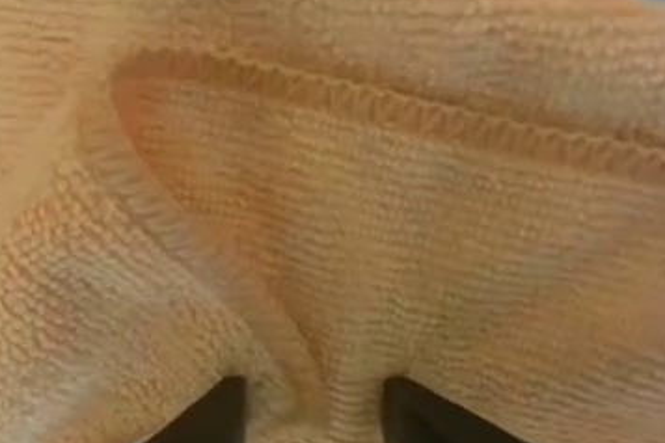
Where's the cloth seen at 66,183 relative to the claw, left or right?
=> Left
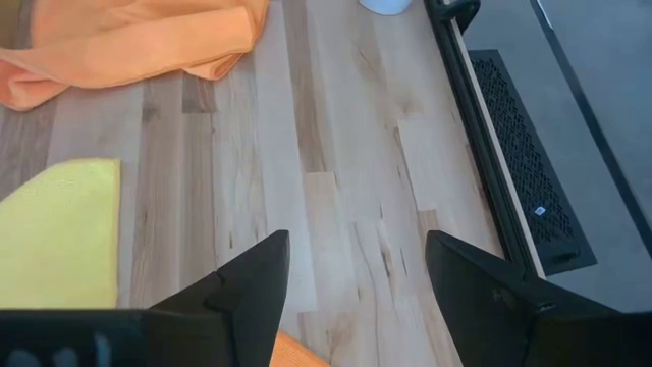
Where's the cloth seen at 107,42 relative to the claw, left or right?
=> Left
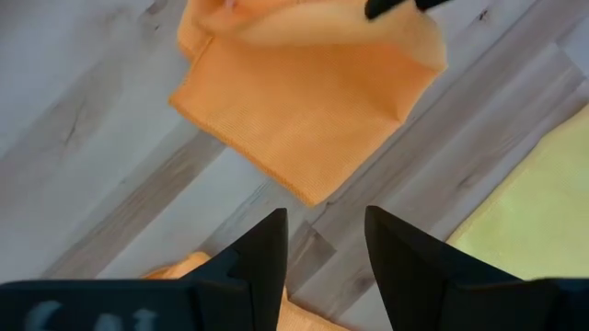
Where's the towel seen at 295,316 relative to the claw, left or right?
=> Left
